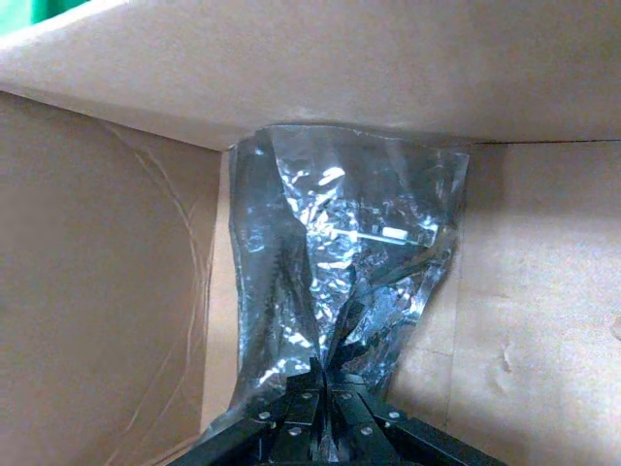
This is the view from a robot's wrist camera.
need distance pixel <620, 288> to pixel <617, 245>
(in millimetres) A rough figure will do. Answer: 19 mm
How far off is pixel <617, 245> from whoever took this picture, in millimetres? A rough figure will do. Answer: 165 mm
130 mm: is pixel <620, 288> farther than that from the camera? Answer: yep
